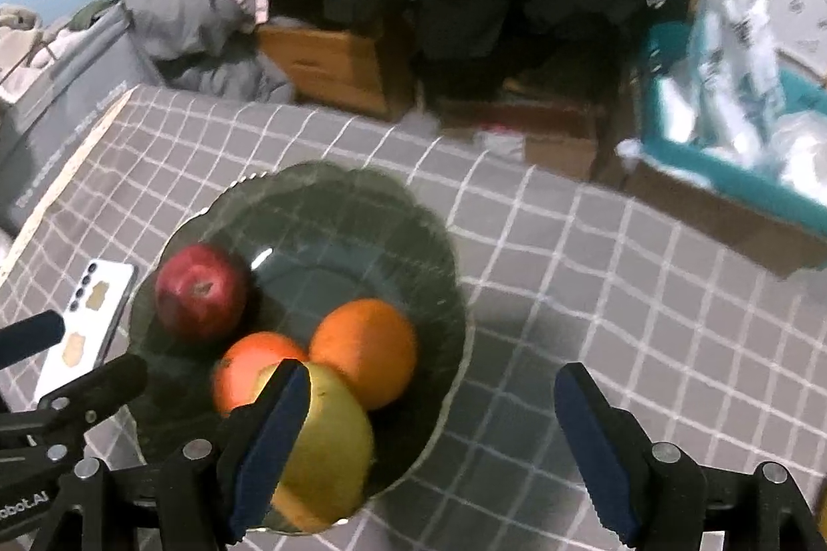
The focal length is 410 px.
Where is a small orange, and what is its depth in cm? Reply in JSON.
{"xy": [368, 342], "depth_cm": 21.1}
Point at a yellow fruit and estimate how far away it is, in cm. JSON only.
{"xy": [319, 490], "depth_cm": 15.0}
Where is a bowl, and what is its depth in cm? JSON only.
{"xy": [323, 237], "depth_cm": 29.6}
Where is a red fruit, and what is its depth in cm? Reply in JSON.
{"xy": [200, 291], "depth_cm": 23.8}
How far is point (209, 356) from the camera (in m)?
0.258
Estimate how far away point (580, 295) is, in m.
0.250
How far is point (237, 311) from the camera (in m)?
0.254
